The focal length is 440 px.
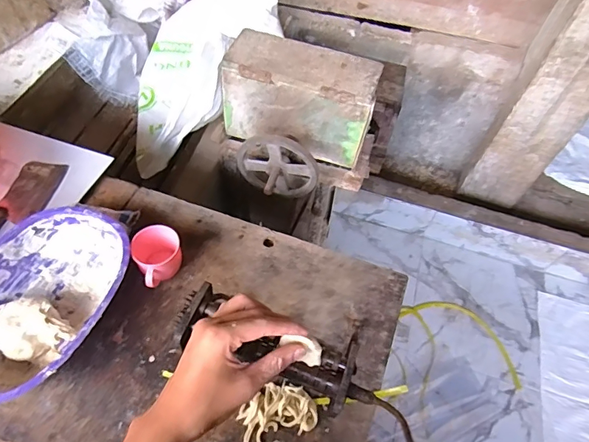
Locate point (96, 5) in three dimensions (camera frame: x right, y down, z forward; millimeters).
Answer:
(-662, -721, 1461)

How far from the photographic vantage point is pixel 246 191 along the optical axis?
1254 mm

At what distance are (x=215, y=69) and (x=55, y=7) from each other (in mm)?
930

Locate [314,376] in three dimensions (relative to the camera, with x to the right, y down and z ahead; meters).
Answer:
(0.019, 0.149, 0.419)

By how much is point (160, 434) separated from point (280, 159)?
2.500 ft

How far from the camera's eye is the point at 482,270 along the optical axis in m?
1.761

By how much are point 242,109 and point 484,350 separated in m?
1.213

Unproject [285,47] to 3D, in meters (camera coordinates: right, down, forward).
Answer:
(-0.020, -0.403, 1.013)

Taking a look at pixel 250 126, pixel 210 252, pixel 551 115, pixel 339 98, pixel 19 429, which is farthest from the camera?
pixel 551 115

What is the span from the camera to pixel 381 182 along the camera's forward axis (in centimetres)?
176.4

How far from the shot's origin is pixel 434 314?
1.617m

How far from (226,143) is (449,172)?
131.5 centimetres

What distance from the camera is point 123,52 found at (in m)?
1.545

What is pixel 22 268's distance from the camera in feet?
2.336

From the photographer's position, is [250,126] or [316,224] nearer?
[250,126]

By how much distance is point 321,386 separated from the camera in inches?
16.44

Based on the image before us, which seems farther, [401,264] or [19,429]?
[401,264]

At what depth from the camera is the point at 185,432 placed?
349 millimetres

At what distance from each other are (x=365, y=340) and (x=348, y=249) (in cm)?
113.9

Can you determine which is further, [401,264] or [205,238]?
[401,264]

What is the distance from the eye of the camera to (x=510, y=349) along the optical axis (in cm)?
160.2

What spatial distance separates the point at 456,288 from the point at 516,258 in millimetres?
292

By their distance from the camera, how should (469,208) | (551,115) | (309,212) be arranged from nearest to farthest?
(309,212) → (551,115) → (469,208)
